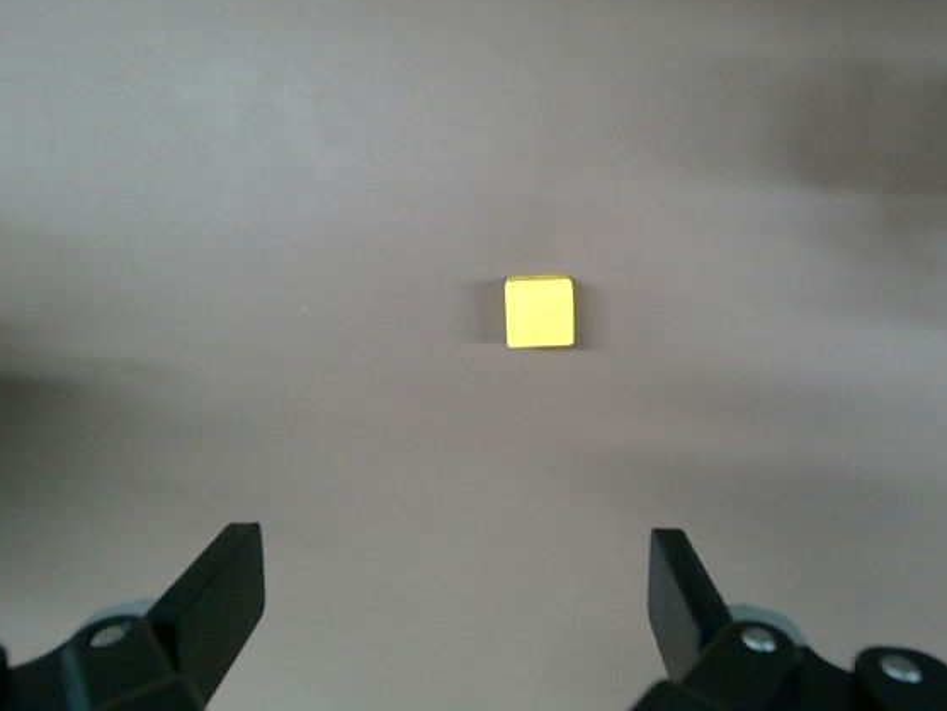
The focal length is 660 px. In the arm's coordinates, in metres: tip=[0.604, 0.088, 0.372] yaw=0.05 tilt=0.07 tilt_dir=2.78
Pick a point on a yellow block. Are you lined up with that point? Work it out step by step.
Yellow block: at (538, 301)
Where the gripper would land: (516, 346)
Offset right in the picture: about 0.017 m
Offset up in the picture: about 0.033 m
Picture right, in the arm's axes = (cos(yaw), sin(yaw)) = (cos(0.05), sin(0.05)) = (0.999, 0.050)
Picture up, in the arm's axes = (-sin(yaw), cos(yaw)) = (-0.050, 0.999)
Move = offset right * picture right + offset up * picture up = 0.017 * (0.999, 0.050) + 0.033 * (-0.050, 0.999) = (0.015, 0.034) m
Target = tip + move = (0.604, 0.088) + (0.015, 0.034) = (0.619, 0.122) m
Distance to move = sqrt(0.015^2 + 0.034^2) = 0.037 m
Lined up (within 0.02 m)? 0.037 >= 0.02, so no
